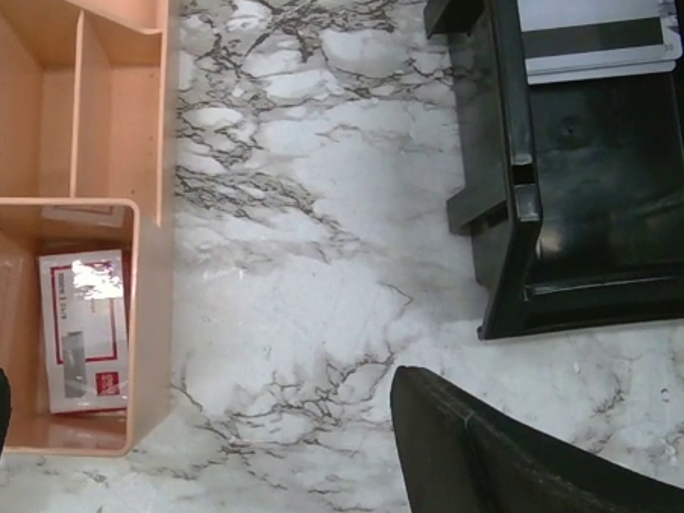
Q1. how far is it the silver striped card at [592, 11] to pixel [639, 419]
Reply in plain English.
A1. From the silver striped card at [592, 11] to pixel [639, 419] it is 18 centimeters.

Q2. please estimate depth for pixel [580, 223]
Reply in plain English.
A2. The camera is separated from pixel [580, 223] by 32 centimeters.

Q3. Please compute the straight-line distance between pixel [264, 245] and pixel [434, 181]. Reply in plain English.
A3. A string stretched from pixel [264, 245] to pixel [434, 181] would measure 8 centimeters.

